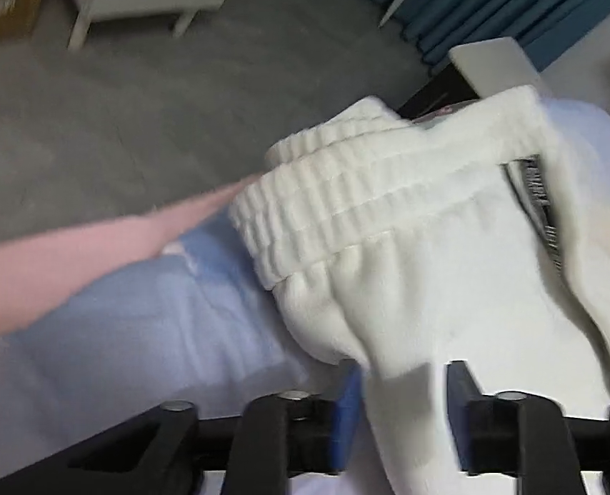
**Question:** From where this photo was taken, how far away is the surface at <251, 139> in centimeters?
**Answer:** Around 127 cm

**Question:** Find a grey floor. Give the pixel, then the depth in centimeters.
**Answer:** <43, 104>, 101 cm

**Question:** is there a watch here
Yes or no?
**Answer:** No

